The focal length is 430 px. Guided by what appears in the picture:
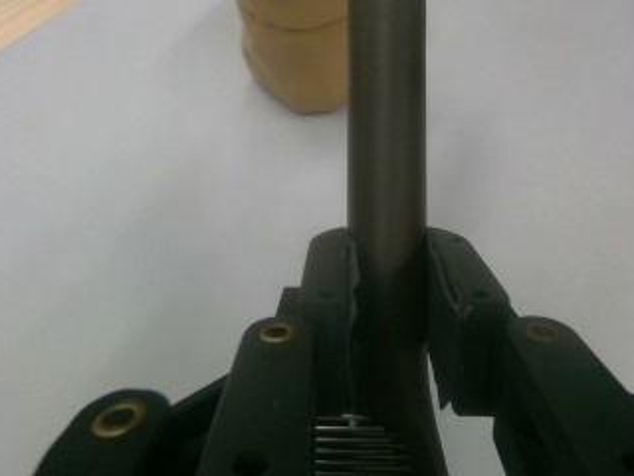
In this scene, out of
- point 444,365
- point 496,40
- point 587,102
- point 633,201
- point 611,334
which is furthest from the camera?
point 496,40

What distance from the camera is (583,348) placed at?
62 mm

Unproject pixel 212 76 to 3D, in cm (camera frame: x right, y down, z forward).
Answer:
(-6.2, -9.7, 26.1)

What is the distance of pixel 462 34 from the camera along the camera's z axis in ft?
0.892

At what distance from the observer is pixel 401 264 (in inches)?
3.50

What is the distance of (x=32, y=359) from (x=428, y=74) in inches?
9.92

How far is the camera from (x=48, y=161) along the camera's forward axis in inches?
9.37

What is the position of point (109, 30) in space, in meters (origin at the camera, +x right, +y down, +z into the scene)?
(-0.132, -0.132, 0.282)

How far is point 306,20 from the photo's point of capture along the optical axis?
188 millimetres

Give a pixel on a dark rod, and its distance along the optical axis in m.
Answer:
(385, 119), 0.085 m

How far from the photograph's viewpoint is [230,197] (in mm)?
224

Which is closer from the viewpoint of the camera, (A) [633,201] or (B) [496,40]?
(A) [633,201]

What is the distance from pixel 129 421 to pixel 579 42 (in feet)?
1.057

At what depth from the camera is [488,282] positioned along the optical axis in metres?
0.077

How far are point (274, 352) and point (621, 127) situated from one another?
0.859 feet

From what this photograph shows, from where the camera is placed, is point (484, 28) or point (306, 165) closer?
point (306, 165)

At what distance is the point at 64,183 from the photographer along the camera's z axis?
231mm

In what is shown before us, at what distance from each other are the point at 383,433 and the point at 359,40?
0.079 meters
